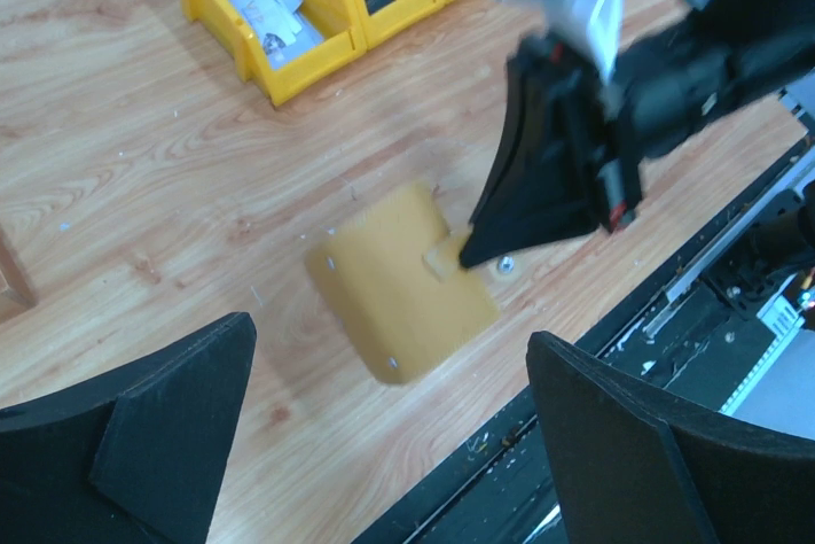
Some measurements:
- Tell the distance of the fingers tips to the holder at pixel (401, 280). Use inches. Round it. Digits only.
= 6
